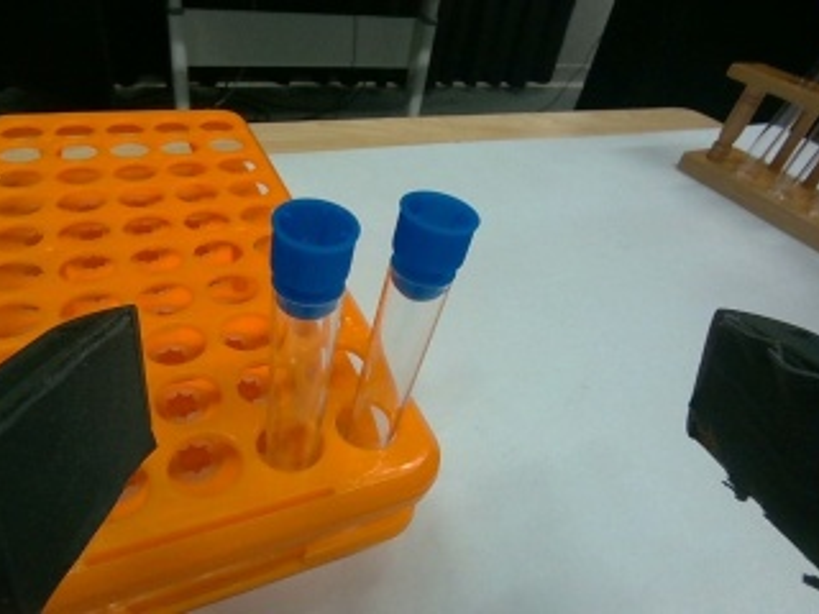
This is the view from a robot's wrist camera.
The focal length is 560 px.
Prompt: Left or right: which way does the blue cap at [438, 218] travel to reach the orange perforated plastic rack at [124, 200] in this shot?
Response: left

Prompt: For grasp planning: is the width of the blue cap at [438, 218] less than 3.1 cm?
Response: yes

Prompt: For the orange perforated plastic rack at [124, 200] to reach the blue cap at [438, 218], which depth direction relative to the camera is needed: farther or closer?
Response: closer

